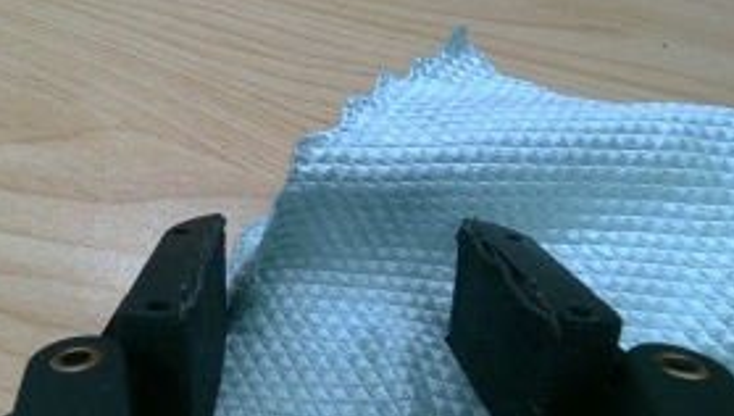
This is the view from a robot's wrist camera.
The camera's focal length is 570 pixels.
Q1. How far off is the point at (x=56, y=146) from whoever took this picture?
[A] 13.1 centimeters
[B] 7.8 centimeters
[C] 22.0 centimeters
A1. A

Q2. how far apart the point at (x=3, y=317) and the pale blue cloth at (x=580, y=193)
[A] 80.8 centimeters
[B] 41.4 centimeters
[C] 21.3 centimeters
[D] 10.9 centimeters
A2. D

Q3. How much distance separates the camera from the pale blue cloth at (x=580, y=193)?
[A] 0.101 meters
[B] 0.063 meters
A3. A

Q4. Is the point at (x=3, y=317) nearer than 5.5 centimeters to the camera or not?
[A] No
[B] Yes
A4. A

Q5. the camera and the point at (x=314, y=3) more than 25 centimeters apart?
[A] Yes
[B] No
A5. B

